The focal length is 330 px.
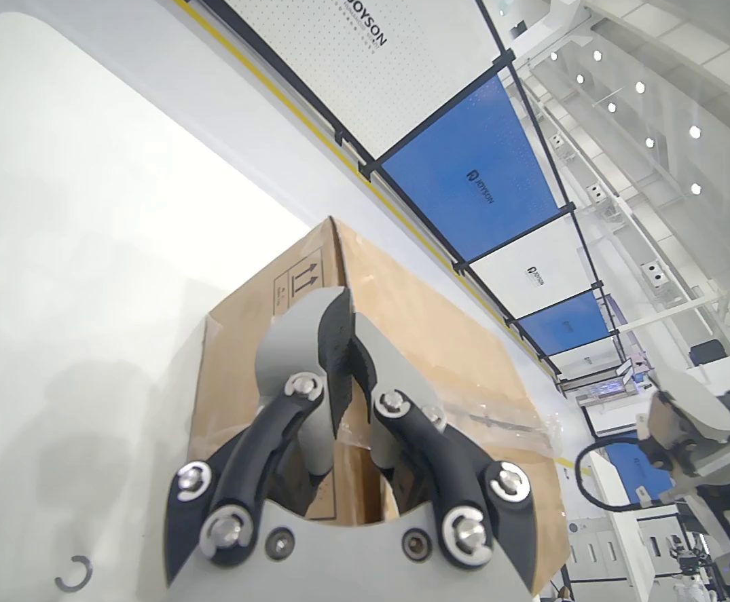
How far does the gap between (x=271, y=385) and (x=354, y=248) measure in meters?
0.128

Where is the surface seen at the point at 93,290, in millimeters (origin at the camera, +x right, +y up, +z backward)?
(-201, 9, -224)

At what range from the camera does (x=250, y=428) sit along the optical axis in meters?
0.078

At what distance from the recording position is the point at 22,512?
0.147 m

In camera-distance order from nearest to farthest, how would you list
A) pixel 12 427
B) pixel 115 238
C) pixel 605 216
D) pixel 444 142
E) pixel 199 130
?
pixel 12 427 → pixel 115 238 → pixel 199 130 → pixel 444 142 → pixel 605 216

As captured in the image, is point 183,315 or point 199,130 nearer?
point 183,315

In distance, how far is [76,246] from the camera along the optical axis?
0.745ft

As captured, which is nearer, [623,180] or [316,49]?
[316,49]

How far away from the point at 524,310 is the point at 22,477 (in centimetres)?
439.4

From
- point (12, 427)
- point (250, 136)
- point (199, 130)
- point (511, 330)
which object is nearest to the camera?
point (12, 427)

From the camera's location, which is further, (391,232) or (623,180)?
(623,180)

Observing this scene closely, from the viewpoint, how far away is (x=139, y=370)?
0.741 ft

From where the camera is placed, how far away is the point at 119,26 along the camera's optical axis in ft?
3.920

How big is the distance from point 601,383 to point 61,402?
6.225 metres

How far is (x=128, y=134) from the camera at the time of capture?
1.001 feet

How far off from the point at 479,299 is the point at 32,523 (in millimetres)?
3687

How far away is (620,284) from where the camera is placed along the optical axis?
17.654 feet

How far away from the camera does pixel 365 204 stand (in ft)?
7.605

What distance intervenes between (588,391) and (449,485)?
6.173 m

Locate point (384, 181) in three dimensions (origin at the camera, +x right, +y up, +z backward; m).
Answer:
(0.150, 0.936, -2.586)

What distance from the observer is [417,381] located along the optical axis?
99mm

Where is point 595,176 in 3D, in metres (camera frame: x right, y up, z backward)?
(3.839, 2.073, -5.489)

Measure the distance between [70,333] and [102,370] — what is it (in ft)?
0.107
